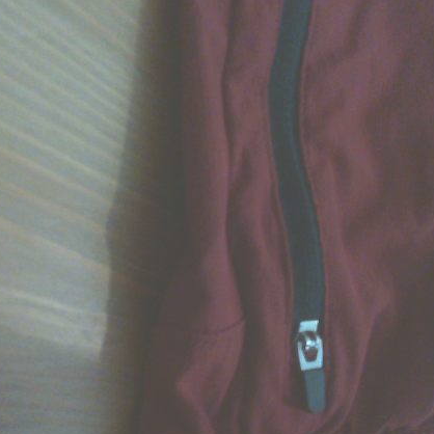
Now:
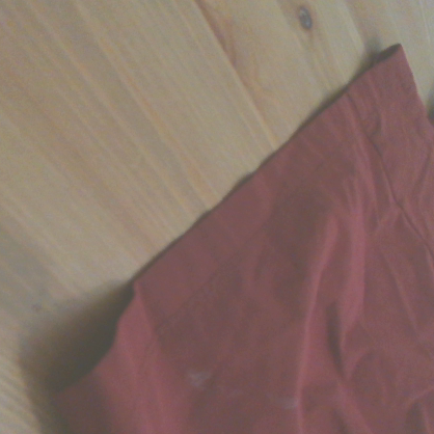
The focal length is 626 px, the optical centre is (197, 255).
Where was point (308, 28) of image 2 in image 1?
out of view
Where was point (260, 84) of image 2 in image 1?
out of view
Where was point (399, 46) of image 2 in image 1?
out of view
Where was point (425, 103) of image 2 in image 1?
out of view
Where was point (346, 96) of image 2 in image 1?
out of view
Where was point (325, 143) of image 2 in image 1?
out of view
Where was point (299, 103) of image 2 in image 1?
out of view
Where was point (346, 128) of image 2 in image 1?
out of view
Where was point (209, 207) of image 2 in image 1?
out of view
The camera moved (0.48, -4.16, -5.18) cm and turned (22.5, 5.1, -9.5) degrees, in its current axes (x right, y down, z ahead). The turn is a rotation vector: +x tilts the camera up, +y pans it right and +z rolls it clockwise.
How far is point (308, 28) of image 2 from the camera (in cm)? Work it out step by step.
Match in image 1: out of view, so can't triangulate
Depth by eye ≈ 28.4 cm
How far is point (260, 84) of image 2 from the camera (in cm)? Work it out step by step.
Match in image 1: out of view, so can't triangulate
Depth by eye ≈ 25.2 cm
